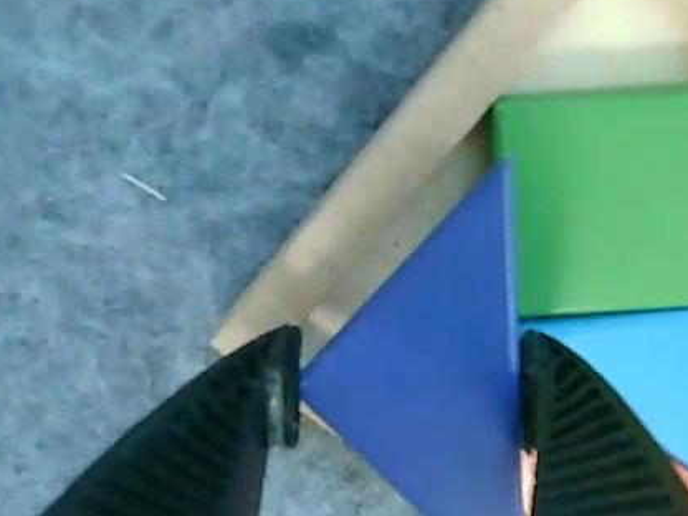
Q1. dist the dark blue triangle at (435, 363) to pixel (569, 453)?
A1. 24 mm.

Q2. Not the pixel distance, the real one: how far is the green square at (617, 197) from pixel (20, 336)?
A2. 105 mm.

Q3. How much is the distance from pixel (311, 149) to pixel (19, 230)?
A3. 52 mm.

Q4. Checking: how far is the green square at (617, 197) from my camera right now?
A4. 113 mm.

